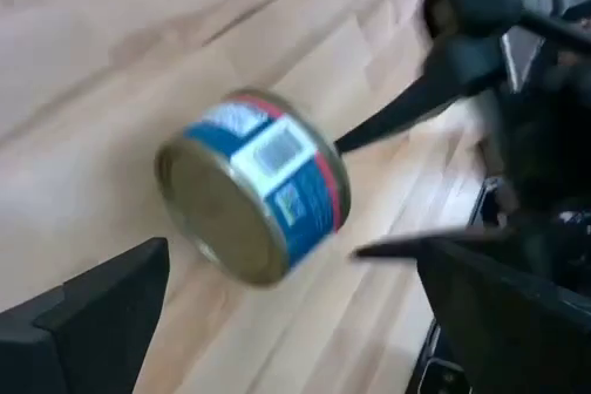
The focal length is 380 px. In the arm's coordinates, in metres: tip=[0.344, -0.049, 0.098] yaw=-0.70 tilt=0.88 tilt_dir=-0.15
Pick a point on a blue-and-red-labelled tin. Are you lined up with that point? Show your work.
Blue-and-red-labelled tin: at (251, 172)
Going straight down, the gripper lands at: (128, 237)
Error right in the picture ~ 0.010 m
Error up in the picture ~ 0.025 m
Picture right, in the arm's axes = (cos(yaw), sin(yaw)) = (cos(-0.70), sin(-0.70)) = (0.765, -0.644)
Picture up, in the arm's axes = (-sin(yaw), cos(yaw)) = (0.644, 0.765)
Move = error right * picture right + error up * picture up = 0.010 * (0.765, -0.644) + 0.025 * (0.644, 0.765) = (0.024, 0.013) m
Target = tip + move = (0.344, -0.049) + (0.024, 0.013) = (0.368, -0.036) m
Length of the move = sqrt(0.024**2 + 0.013**2) = 0.027 m
Lined up (within 0.02 m)? 0.027 >= 0.02, so no
